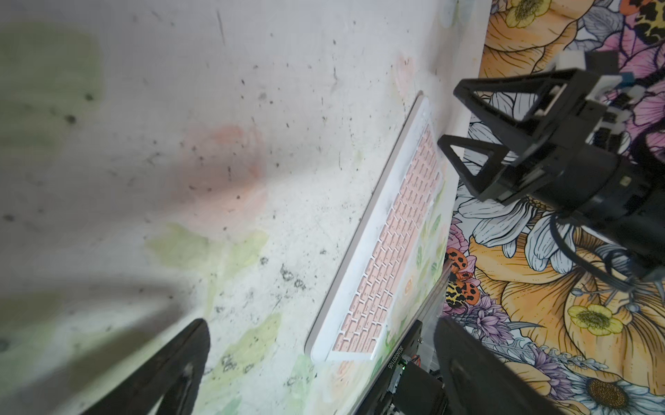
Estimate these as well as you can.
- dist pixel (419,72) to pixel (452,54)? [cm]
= 9
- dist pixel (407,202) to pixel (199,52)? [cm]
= 23
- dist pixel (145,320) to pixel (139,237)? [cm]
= 3
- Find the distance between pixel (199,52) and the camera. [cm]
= 9
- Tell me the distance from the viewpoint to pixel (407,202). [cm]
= 27
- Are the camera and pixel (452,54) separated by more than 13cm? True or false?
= True.
